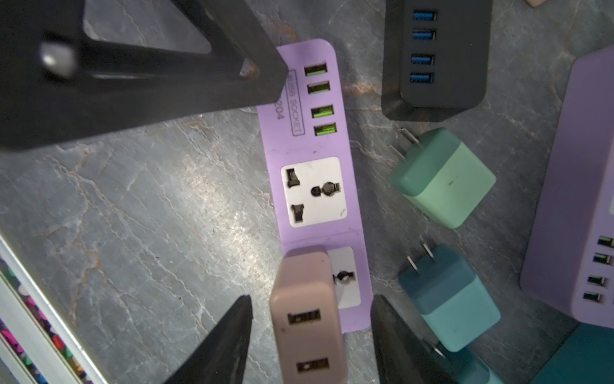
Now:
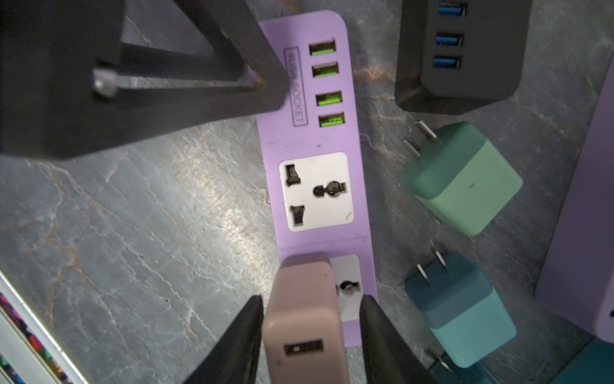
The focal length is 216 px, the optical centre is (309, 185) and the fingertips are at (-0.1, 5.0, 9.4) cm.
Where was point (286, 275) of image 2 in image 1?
[288, 263]
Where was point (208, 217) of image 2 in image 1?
[218, 220]
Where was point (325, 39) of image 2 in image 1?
[318, 62]
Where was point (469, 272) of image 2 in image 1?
[454, 261]
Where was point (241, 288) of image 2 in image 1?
[248, 285]
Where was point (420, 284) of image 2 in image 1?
[411, 275]
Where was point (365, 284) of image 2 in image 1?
[359, 274]
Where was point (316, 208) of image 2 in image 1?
[313, 206]
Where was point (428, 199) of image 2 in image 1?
[412, 196]
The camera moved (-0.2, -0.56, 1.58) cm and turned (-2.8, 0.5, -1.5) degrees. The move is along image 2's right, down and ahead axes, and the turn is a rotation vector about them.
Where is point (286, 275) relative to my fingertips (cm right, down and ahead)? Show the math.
In image 1: (288, 263)
Lens distortion: small
Corrected for the turn = (288, 263) rotated by (2.8, -0.5, 1.5) degrees = (285, 251)
Shift in y = 251 - 275 = -24 px
Pixels from centre = 251 - 185 = 66 px
Depth = (focal length * move down - pixels from centre * move ahead) / shift = (216 * (-0.56) - 66 * 1.58) / (-24) = (-120.96 - 104.28) / (-24) = -225.24 / (-24) = 9.4 cm
Right of the camera ≈ -1.0 cm
Down from the camera ≈ 3.7 cm
From the fingertips = (right, down, depth) - fingertips = (-1.0, 3.7, 9.4) - (-0.1, 5.0, 9.4) = (-0.9, -1.3, 0.0) cm
If I closed now, would that point be between the fingertips? maybe
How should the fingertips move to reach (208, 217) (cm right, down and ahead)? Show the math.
In image 1: (218, 220)
Lens distortion: small, but non-square pixels can throw off triangulation
Depth ≈ 14.2 cm
Right of the camera = (x - centre x) * depth / focal length = (208 - 309) * 14.2 / 216 = -6.6 cm
Down from the camera = (y - centre y) * depth / focal length = (217 - 185) * 14.2 / 216 = 2.1 cm
From the fingertips = (right, down, depth) - fingertips = (-6.6, 2.1, 14.2) - (-0.1, 5.0, 9.4) = (-6.5, -2.9, 4.8) cm
If I closed now, would that point be between the fingertips? no
